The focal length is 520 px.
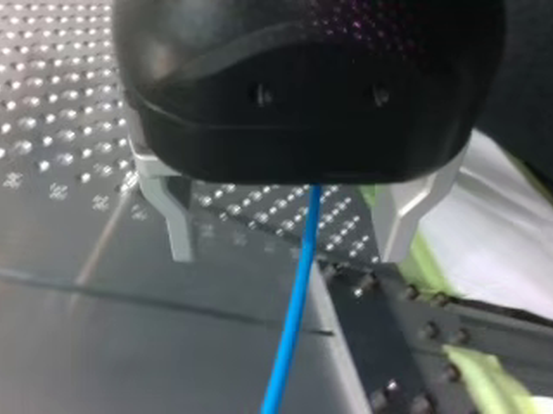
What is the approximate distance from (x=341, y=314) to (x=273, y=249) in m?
0.054

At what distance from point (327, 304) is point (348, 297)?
0.017 meters

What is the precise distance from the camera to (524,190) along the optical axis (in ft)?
2.415

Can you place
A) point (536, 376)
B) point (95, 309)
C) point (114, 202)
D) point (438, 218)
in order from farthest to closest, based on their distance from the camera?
point (438, 218)
point (536, 376)
point (114, 202)
point (95, 309)

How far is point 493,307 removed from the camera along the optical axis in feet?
1.370

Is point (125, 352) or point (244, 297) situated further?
point (244, 297)

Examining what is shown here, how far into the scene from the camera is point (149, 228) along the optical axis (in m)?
0.260

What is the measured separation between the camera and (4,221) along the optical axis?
0.214 metres

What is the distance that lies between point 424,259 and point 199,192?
19.1cm

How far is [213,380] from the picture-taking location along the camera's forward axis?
21.6 centimetres

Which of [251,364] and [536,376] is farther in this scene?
[536,376]

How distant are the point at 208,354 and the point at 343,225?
174 mm

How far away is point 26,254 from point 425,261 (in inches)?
11.41

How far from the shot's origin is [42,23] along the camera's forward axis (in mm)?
344

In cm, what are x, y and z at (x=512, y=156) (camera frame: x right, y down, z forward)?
(37.0, -8.0, 85.3)

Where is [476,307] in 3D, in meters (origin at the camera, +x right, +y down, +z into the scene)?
(0.151, 0.077, 0.407)

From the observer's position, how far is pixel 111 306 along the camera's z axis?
0.701 feet

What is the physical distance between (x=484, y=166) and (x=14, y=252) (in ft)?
2.116

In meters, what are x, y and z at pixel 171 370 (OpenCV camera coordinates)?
(-0.042, 0.066, 0.208)

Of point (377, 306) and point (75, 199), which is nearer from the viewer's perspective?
point (75, 199)

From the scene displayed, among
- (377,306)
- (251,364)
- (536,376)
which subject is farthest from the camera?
(536,376)

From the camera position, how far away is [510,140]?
2.791 ft

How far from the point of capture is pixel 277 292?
279 mm
